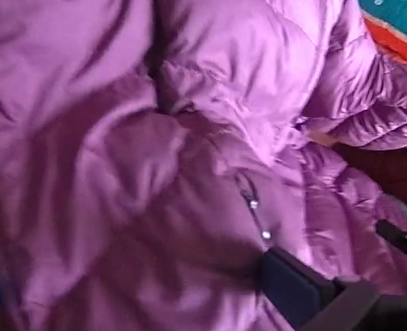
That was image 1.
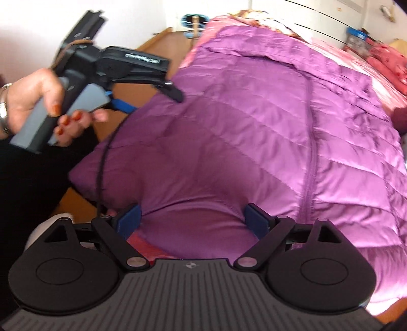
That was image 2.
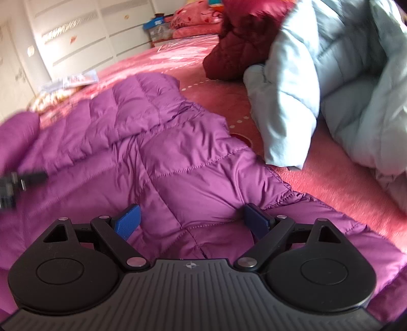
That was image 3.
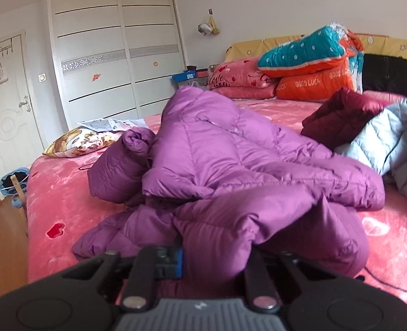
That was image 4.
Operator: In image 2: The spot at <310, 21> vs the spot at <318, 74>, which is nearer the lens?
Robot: That's the spot at <318, 74>.
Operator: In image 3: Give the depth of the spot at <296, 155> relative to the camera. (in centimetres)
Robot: 15.3 cm, roughly.
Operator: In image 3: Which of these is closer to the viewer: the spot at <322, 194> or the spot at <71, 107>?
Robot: The spot at <322, 194>.
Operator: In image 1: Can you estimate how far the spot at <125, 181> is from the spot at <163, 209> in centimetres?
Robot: My estimate is 1.6 cm.
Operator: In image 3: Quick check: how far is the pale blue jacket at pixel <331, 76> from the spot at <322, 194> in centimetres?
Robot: 13.1 cm or so.
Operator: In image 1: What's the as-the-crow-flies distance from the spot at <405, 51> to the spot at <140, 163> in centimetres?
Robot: Best guess: 135.2 cm.
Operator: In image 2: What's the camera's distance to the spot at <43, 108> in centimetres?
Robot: It's 14.6 cm away.
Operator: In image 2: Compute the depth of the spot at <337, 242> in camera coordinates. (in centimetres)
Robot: I'd say 6.2 cm.
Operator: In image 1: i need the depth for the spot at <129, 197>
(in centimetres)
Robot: Close to 13.9 cm.
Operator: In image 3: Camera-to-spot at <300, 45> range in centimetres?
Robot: Depth: 12.4 cm.
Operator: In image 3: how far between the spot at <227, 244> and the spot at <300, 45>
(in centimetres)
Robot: Just about 17.9 cm.
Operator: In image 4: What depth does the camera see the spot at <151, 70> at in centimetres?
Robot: I'd say 247.7 cm.
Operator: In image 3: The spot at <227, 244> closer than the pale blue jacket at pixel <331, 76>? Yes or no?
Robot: yes
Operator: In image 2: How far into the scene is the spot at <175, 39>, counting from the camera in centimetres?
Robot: Approximately 217.8 cm.
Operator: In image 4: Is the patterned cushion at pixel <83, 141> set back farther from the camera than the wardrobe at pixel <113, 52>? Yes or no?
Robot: no
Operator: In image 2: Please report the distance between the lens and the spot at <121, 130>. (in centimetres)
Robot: The camera is 20.2 cm from the spot at <121, 130>.
